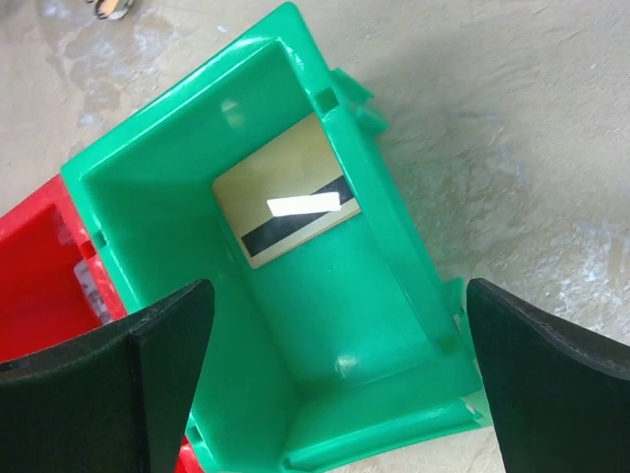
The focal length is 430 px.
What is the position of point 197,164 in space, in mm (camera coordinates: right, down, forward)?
(-56, -35, 209)

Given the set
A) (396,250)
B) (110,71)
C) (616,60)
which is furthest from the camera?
(110,71)

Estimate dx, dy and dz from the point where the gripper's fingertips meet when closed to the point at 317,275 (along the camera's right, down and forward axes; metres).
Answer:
(-0.007, 0.002, 0.073)

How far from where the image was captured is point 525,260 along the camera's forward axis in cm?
19.5

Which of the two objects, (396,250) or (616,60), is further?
(616,60)

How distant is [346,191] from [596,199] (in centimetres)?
11.3

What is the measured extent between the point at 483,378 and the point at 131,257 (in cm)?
14.2

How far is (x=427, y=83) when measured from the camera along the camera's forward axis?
200mm

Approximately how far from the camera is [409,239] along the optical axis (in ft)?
0.447

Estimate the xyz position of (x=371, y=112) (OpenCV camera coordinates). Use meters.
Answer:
(0.027, -0.059, 0.205)

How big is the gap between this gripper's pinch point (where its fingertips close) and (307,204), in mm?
77

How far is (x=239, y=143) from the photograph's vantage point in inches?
8.14

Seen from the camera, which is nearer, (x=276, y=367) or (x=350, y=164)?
(x=350, y=164)

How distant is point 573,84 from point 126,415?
0.667 ft

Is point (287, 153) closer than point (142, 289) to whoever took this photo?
No

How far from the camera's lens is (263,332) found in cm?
23.0

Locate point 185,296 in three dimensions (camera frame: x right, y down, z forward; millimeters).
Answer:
(-37, 17, 125)

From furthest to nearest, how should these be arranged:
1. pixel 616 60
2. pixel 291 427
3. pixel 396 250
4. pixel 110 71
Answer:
pixel 110 71 → pixel 291 427 → pixel 616 60 → pixel 396 250

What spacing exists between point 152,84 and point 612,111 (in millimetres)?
239

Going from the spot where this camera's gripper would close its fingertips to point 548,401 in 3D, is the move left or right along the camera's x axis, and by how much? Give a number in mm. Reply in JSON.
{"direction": "right", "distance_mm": 41}

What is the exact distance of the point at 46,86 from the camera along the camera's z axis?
0.285 m

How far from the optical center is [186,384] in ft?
0.414

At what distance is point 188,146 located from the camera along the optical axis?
7.45 inches

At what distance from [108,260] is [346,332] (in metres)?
0.115

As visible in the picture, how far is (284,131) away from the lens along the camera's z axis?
21.4 centimetres

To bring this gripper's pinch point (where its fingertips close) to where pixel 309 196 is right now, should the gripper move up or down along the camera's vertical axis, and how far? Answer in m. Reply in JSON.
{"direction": "up", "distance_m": 0.038}

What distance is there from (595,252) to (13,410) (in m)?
0.208
